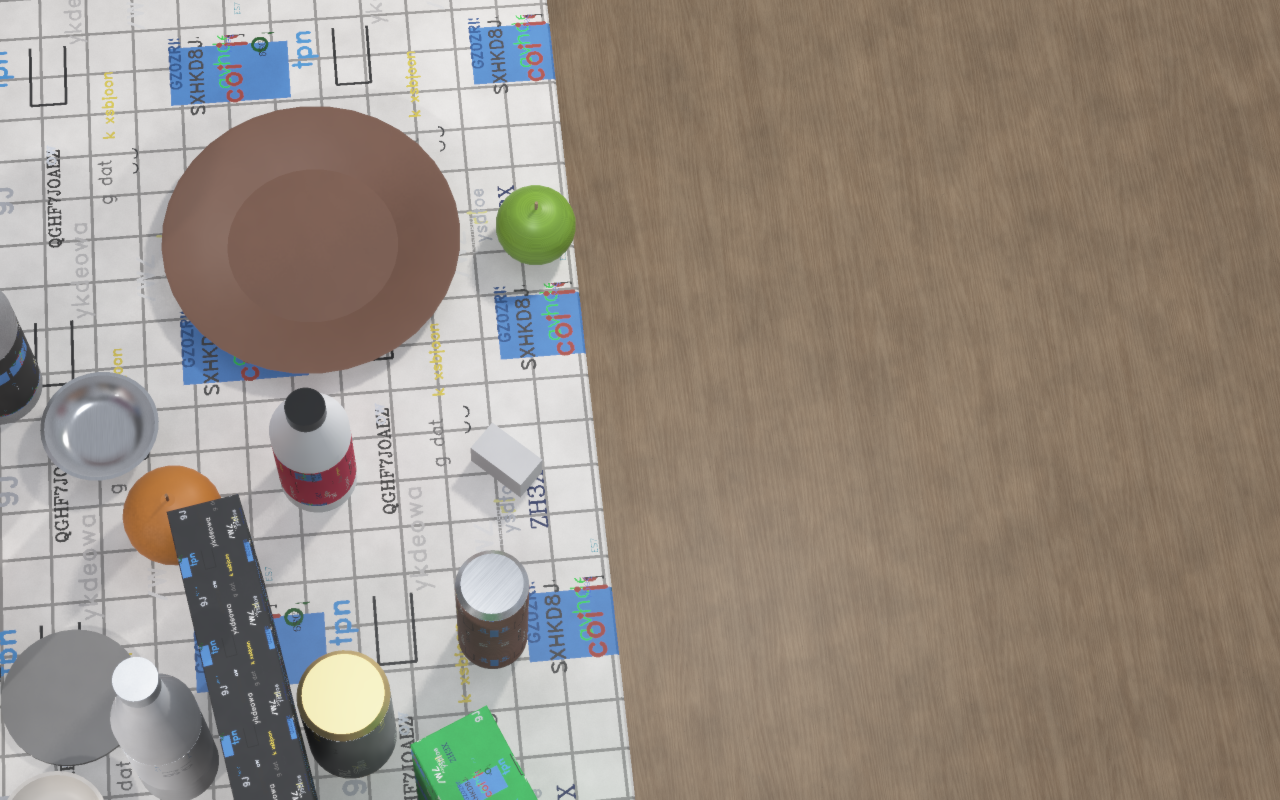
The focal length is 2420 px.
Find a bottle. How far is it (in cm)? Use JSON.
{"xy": [162, 731], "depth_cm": 164.5}
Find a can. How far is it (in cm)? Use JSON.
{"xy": [492, 609], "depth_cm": 172.1}
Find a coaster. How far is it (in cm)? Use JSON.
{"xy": [63, 697], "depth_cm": 181.3}
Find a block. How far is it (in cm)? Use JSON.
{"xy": [506, 459], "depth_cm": 187.7}
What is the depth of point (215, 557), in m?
1.657
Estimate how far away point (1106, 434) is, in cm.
294.6
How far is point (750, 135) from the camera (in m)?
3.075
